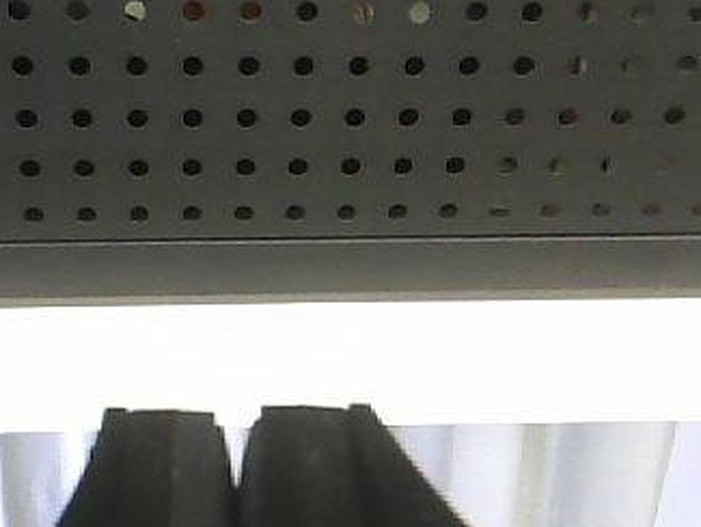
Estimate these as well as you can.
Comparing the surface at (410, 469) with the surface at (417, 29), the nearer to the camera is the surface at (410, 469).
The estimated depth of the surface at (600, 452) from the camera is 133.9 cm.
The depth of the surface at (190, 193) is 32.4 cm.
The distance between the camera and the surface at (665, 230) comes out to 35.7 cm.
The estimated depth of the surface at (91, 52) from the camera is 29.6 cm.
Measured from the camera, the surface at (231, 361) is 33.8 cm away.
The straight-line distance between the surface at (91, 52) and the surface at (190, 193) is 5.4 cm.
